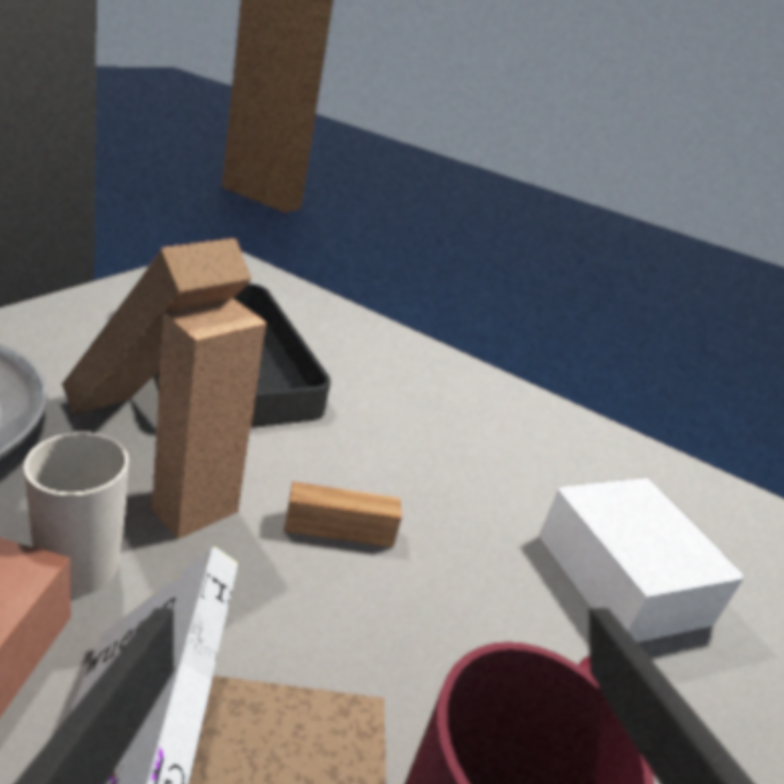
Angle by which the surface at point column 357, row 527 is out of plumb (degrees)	0
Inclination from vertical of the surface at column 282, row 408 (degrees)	0
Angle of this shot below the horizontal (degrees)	31
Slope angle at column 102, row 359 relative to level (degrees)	89
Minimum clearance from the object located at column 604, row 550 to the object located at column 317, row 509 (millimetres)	99
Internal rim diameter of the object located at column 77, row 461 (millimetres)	43
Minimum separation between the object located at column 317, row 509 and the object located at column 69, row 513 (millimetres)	91
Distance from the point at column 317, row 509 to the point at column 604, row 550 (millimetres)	167
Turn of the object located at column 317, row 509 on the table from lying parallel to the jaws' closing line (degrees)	1
